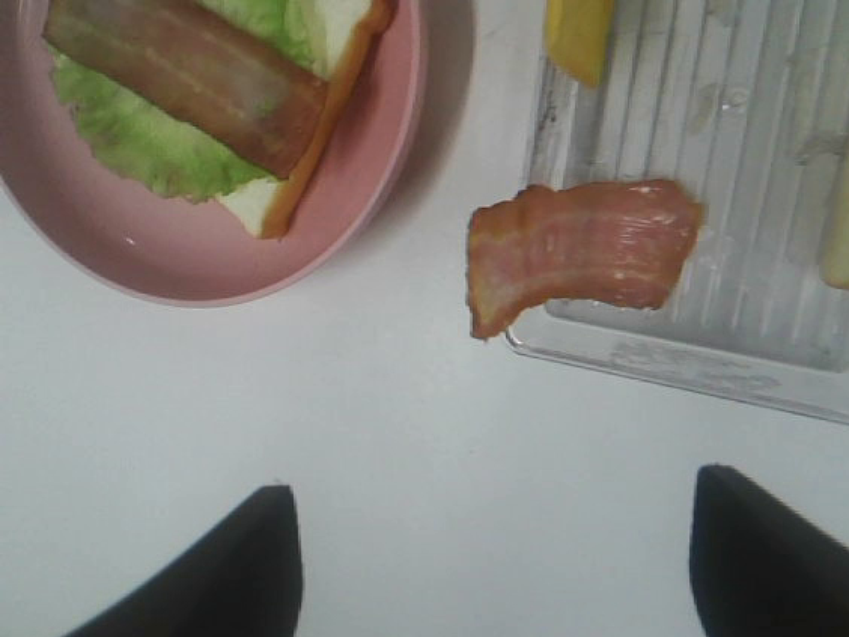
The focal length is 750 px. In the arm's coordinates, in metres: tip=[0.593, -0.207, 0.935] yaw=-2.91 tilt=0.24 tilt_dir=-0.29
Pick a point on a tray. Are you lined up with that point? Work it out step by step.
Tray: pixel (724, 97)
Spot straight below the gripper: (568, 298)
Gap right in the image ≈ 0.053 m
Gap up in the image ≈ 0.078 m
Image right, in the arm's axes = (cos(yaw), sin(yaw)) = (cos(-2.91), sin(-2.91)) = (-0.973, -0.230)
Image up, in the arm's axes = (-sin(yaw), cos(yaw)) = (0.230, -0.973)
Move = gap right * image right + gap up * image up = 0.053 * (-0.973, -0.230) + 0.078 * (0.230, -0.973) = (-0.034, -0.088) m
Target = tip + move = (0.593, -0.207) + (-0.034, -0.088) = (0.559, -0.295) m
Length of the move = sqrt((-0.034)^2 + (-0.088)^2) = 0.094 m
Lined up (within 0.02 m)? 0.094 >= 0.02, so no
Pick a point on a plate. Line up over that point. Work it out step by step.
Plate: pixel (161, 249)
Spot straight below the gripper: (568, 298)
Gap right in the image ≈ -0.179 m
Gap up in the image ≈ 0.013 m
Image right, in the arm's axes = (cos(yaw), sin(yaw)) = (cos(-2.91), sin(-2.91)) = (-0.973, -0.230)
Image up, in the arm's axes = (-sin(yaw), cos(yaw)) = (0.230, -0.973)
Move = gap right * image right + gap up * image up = -0.179 * (-0.973, -0.230) + 0.013 * (0.230, -0.973) = (0.177, 0.029) m
Target = tip + move = (0.593, -0.207) + (0.177, 0.029) = (0.770, -0.178) m
Length of the move = sqrt(0.177^2 + 0.029^2) = 0.179 m
Lined up to begin with (within 0.02 m)? 0.179 >= 0.02, so no
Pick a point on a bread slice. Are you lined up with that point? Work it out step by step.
Bread slice: pixel (346, 26)
Spot straight below the gripper: (568, 298)
Gap right in the image ≈ -0.086 m
Gap up in the image ≈ 0.101 m
Image right, in the arm's axes = (cos(yaw), sin(yaw)) = (cos(-2.91), sin(-2.91)) = (-0.973, -0.230)
Image up, in the arm's axes = (-sin(yaw), cos(yaw)) = (0.230, -0.973)
Move = gap right * image right + gap up * image up = -0.086 * (-0.973, -0.230) + 0.101 * (0.230, -0.973) = (0.107, -0.078) m
Target = tip + move = (0.593, -0.207) + (0.107, -0.078) = (0.700, -0.285) m
Length of the move = sqrt(0.107^2 + (-0.078)^2) = 0.132 m
Lined up (within 0.02 m)? 0.132 >= 0.02, so no
